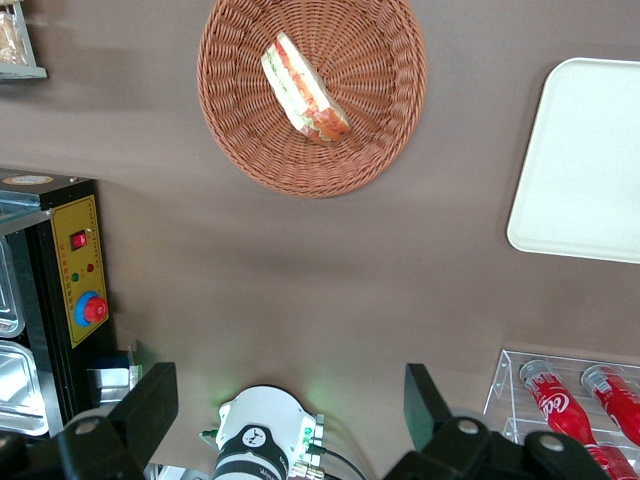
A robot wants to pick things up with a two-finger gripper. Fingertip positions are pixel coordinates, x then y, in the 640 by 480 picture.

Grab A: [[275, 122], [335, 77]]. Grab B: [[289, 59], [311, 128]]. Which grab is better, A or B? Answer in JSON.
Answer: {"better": "A", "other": "finger_hits_object"}

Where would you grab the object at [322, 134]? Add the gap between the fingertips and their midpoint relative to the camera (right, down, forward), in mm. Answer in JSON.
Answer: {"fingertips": [[277, 119], [325, 68]], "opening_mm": 81, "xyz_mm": [-26, -177, 456]}

